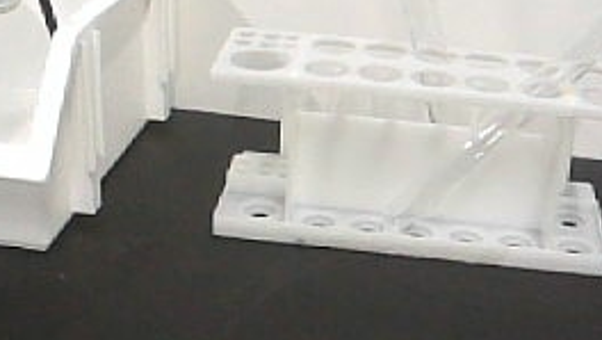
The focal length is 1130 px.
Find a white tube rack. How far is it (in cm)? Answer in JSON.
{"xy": [386, 122], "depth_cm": 61.2}
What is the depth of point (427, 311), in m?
0.578
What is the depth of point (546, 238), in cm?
63.2
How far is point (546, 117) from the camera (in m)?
0.599
